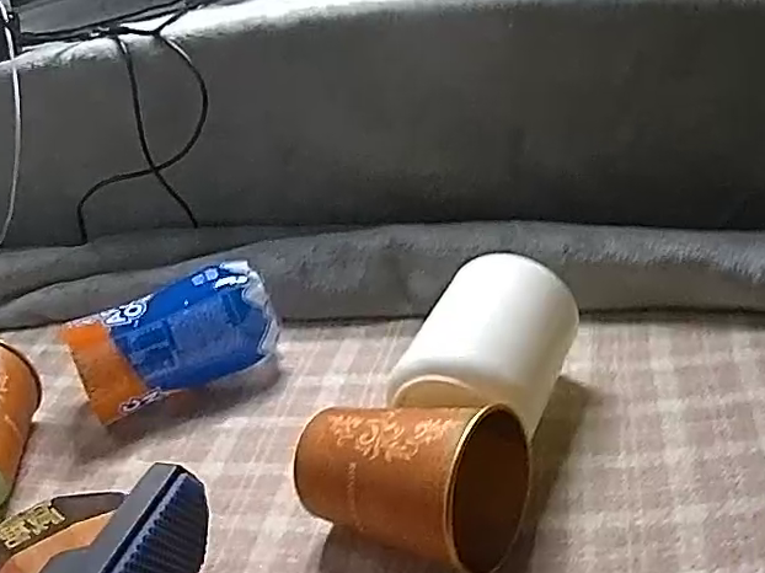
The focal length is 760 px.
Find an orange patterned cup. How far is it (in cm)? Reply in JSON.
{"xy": [432, 482], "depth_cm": 27.1}
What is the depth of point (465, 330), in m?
0.35
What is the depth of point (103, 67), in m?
0.47
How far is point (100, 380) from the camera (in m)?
0.38
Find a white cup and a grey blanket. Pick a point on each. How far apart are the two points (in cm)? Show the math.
White cup: pixel (493, 338), depth ~ 34.2 cm
Grey blanket: pixel (384, 272), depth ~ 48.1 cm
Gap across the image ~ 7.5 cm
Depth gap = 48.1 - 34.2 = 13.9 cm
Straight-line distance = sqrt(gap across the image**2 + depth gap**2) = sqrt(7.5**2 + 13.9**2) = 15.8 cm
